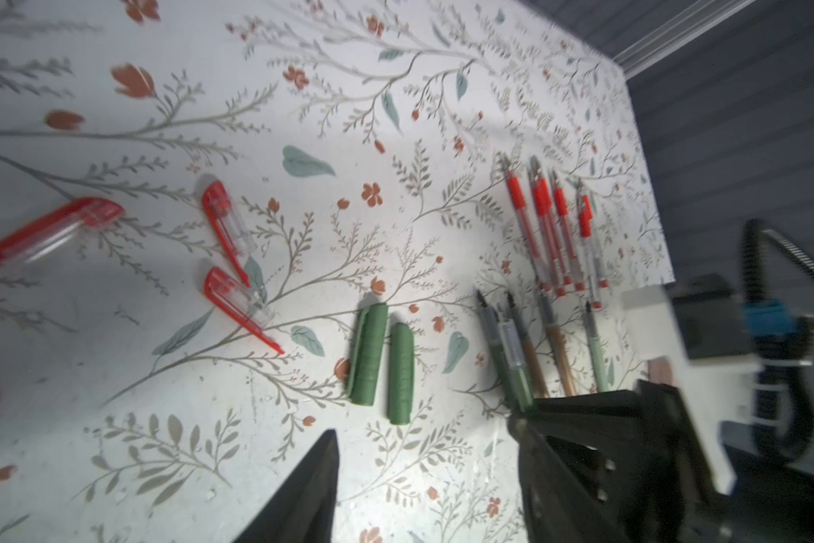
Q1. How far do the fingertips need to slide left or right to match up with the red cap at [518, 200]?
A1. 9.3 centimetres to the right

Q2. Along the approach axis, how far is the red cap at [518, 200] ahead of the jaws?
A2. 24.1 centimetres

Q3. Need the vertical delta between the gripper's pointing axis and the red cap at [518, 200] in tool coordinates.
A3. 0.9 centimetres up

